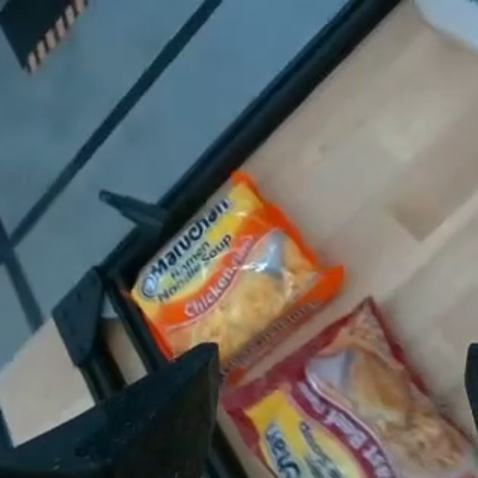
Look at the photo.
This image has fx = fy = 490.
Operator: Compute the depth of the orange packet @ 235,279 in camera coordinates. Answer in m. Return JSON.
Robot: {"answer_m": 0.316}
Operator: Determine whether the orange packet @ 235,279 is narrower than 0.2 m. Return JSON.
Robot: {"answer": true}
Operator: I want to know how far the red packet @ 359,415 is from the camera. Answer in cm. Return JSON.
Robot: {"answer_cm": 25.9}
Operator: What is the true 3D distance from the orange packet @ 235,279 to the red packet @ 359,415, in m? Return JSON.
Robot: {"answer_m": 0.117}
